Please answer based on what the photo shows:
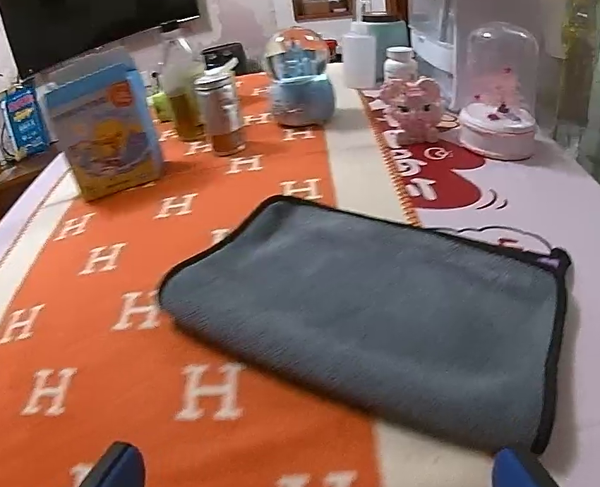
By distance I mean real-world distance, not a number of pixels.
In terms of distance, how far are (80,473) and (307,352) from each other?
0.18 metres

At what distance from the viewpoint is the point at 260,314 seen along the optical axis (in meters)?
0.31

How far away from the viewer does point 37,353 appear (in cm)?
34.0

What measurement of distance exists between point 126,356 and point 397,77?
0.56 meters

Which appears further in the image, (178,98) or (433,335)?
(178,98)

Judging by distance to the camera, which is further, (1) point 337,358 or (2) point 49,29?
(2) point 49,29

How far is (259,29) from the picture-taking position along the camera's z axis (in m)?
2.03

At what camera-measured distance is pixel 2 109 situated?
6.788 ft

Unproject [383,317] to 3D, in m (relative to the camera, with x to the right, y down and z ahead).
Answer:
(0.060, 0.052, 0.300)

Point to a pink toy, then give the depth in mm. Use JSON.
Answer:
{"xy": [412, 109], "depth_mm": 537}

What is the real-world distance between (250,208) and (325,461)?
0.993ft

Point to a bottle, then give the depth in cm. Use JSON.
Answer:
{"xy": [183, 84], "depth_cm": 62.3}

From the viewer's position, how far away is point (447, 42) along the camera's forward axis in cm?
58.1

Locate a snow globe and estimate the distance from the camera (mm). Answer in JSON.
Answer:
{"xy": [303, 81], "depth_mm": 610}

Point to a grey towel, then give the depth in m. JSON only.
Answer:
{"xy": [373, 317], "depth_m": 0.301}

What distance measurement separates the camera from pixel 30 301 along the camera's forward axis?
0.41m

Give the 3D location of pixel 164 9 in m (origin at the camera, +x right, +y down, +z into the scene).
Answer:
(-0.682, -1.221, 1.903)

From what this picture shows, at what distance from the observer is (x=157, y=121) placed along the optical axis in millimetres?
804

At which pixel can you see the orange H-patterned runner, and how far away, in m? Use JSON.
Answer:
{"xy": [204, 472], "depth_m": 0.232}

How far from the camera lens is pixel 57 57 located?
1.97m

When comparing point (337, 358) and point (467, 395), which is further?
point (337, 358)

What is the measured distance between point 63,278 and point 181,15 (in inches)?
77.05

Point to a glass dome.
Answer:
(500, 84)
